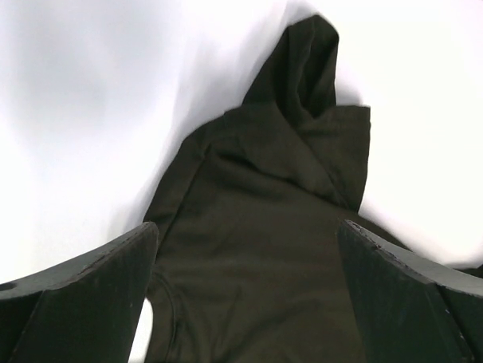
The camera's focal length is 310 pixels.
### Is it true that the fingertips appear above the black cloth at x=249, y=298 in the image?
yes

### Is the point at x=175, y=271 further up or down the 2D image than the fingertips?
down

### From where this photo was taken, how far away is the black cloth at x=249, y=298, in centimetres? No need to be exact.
27 centimeters

